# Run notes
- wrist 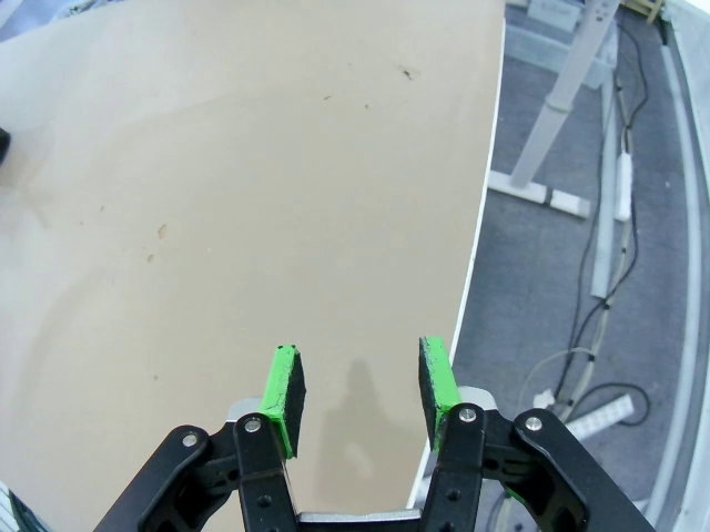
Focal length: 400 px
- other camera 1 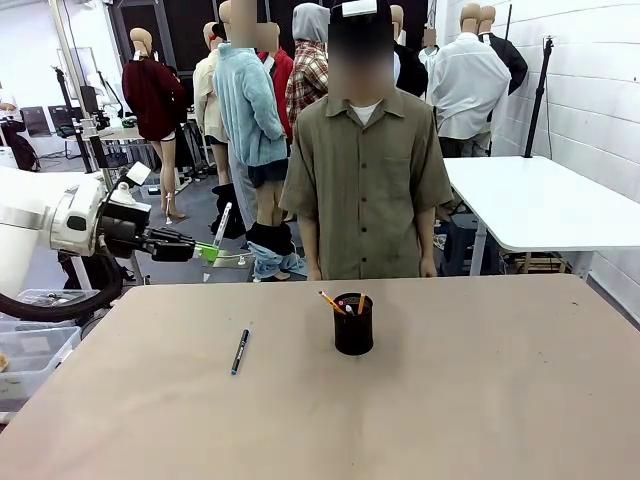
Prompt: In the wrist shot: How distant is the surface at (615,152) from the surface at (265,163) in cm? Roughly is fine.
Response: 138 centimetres

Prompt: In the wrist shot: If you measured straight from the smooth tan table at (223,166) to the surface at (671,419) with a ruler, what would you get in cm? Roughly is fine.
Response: 136 centimetres

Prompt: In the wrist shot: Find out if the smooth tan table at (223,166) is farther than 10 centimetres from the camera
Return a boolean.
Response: true

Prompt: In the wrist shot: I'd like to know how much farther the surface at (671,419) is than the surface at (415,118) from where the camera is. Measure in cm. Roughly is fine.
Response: 63 centimetres

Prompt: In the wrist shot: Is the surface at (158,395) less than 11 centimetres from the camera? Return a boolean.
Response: false

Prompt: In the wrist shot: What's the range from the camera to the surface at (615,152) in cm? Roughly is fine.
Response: 118 centimetres

